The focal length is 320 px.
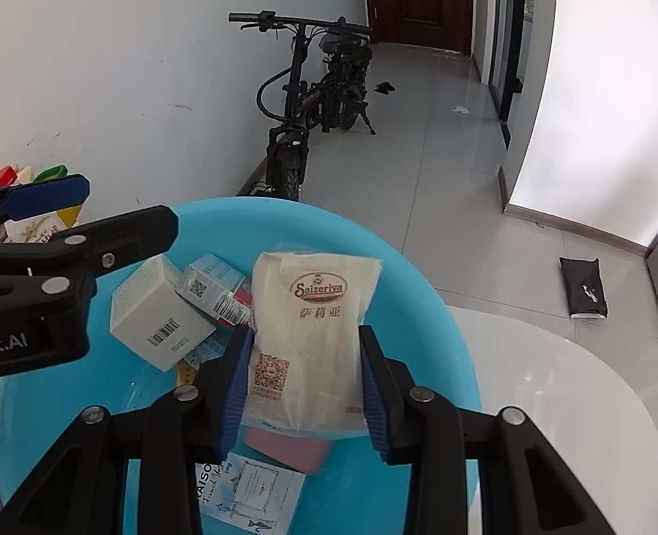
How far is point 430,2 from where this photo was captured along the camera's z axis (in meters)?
2.441

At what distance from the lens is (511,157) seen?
127.7 centimetres

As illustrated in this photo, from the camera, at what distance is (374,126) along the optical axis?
1858 millimetres

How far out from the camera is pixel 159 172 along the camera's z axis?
0.939 meters

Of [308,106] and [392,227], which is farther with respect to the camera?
[392,227]

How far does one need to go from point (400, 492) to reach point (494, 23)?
9.959ft

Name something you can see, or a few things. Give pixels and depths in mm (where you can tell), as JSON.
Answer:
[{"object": "blue RAISON pack", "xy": [249, 495], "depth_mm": 173}, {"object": "clear Saizeriya napkin packet", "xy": [312, 329]}, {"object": "cream box", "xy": [156, 319], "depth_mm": 195}, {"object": "blue plastic basin", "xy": [410, 277], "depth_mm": 174}]

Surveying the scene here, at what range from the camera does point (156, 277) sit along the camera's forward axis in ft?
0.642

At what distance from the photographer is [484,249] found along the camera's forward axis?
122.9 centimetres

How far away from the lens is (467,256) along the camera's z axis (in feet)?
3.994

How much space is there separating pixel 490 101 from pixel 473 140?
0.761m

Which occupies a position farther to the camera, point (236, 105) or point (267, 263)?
point (236, 105)

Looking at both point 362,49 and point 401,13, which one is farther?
point 401,13

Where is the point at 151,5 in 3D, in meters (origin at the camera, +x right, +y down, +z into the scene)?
(-0.538, -0.823, 0.622)

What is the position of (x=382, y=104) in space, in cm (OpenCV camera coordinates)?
(40.0, -114.6, 204.0)

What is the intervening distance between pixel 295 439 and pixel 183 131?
43.99 inches

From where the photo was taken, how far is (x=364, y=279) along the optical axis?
12.3 centimetres

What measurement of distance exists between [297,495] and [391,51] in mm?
3717
